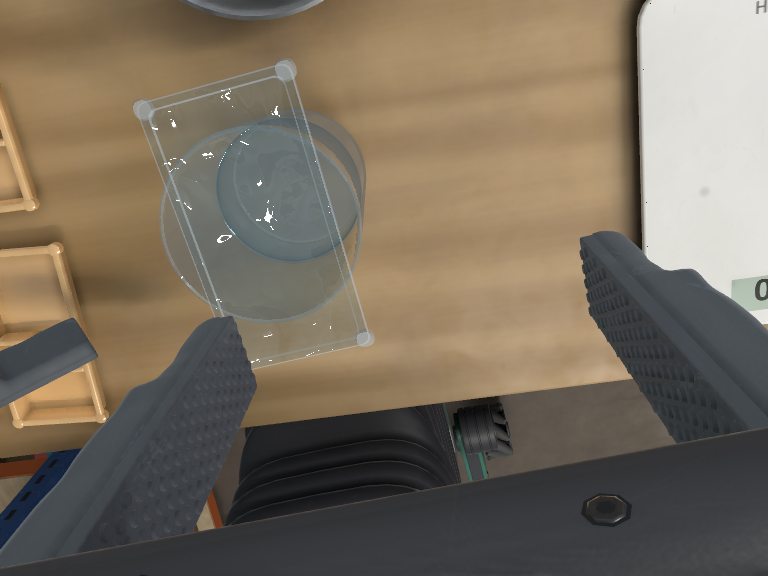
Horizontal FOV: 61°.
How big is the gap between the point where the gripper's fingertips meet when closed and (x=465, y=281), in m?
0.273

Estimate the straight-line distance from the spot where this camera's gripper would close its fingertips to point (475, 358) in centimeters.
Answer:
29.8

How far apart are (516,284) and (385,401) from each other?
0.427ft

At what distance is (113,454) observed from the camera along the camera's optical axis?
12.4 centimetres

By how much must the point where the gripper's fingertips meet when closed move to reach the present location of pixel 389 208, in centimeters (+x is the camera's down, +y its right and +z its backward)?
(-6.1, -0.4, -25.1)

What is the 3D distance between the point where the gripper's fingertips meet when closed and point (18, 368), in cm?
19.3

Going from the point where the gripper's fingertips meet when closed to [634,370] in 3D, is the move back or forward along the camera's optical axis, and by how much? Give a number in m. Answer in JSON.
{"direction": "back", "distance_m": 0.043}

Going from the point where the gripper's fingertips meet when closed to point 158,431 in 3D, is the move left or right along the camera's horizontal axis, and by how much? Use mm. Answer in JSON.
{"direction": "left", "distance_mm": 53}

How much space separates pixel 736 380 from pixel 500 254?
0.352 metres

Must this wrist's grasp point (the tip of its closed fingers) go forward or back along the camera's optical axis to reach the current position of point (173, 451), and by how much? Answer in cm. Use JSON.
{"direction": "back", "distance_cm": 5.0}

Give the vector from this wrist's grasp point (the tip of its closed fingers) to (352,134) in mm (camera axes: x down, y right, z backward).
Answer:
(-106, -28, -235)

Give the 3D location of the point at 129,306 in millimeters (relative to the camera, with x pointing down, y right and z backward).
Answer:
(13, -181, -467)

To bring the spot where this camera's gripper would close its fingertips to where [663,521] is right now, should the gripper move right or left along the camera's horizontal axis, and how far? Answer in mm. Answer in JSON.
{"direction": "right", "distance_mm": 19}

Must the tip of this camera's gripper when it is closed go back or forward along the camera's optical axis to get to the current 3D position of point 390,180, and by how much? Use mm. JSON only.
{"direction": "forward", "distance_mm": 245}

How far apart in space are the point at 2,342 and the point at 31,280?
49mm

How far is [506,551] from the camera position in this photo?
63mm

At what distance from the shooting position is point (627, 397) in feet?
4.892

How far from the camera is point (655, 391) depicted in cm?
13.0

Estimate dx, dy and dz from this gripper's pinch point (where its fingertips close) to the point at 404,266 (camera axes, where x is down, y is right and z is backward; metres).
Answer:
(-0.022, 0.007, -0.265)

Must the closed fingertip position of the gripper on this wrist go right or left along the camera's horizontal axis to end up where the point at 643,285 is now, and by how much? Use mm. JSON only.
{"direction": "right", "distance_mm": 46}
